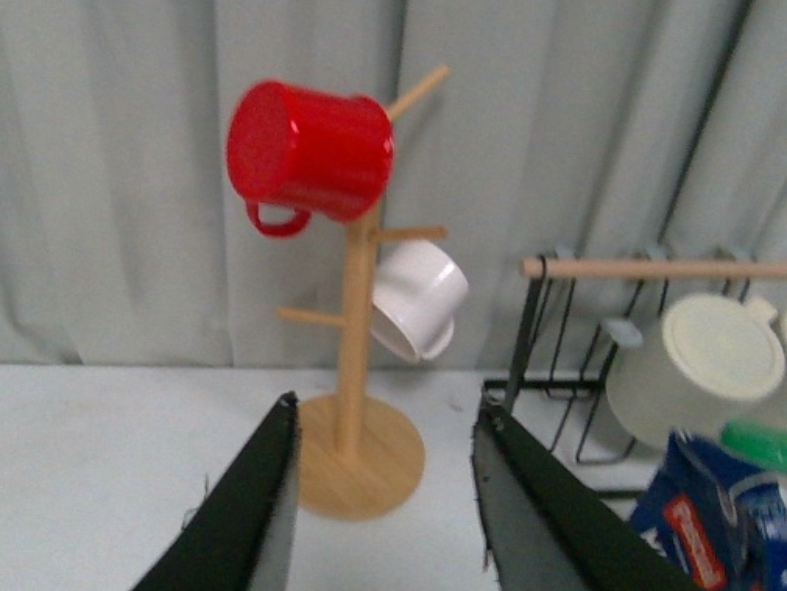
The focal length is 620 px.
how wide the cup at (309, 150) is?
My estimate is 89 mm.

